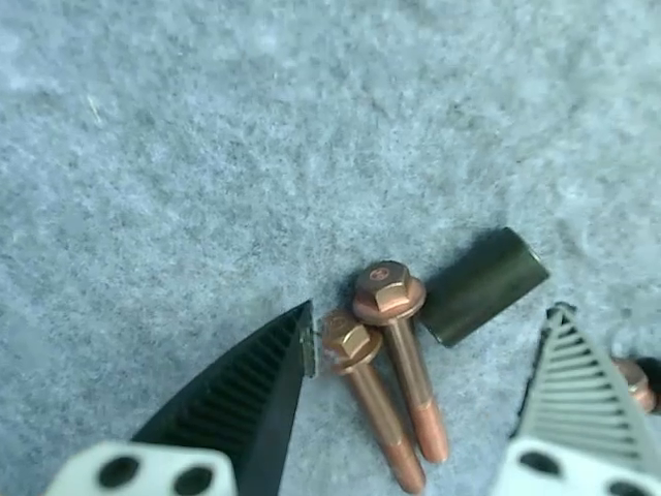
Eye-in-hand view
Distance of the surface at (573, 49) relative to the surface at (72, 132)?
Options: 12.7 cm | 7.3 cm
12.7 cm
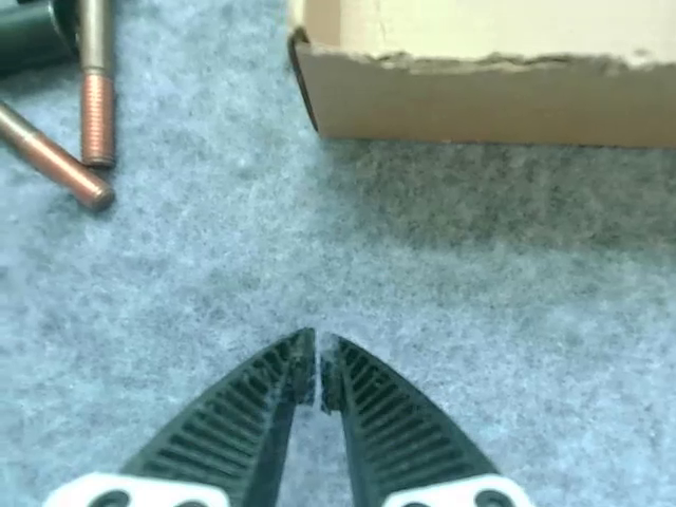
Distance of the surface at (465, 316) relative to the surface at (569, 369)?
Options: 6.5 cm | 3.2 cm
3.2 cm
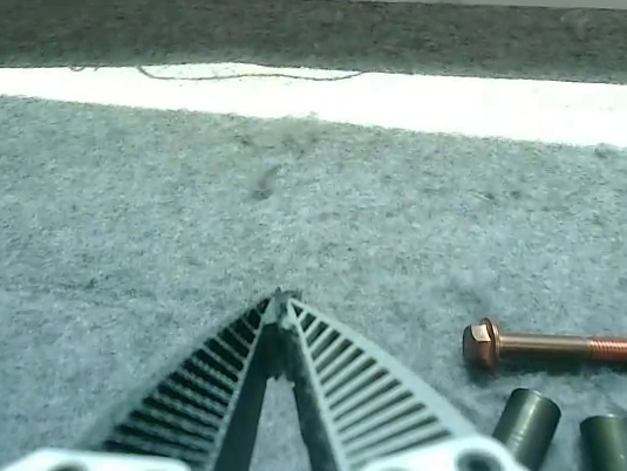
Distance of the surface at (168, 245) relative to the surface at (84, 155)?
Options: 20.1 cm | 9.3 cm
9.3 cm
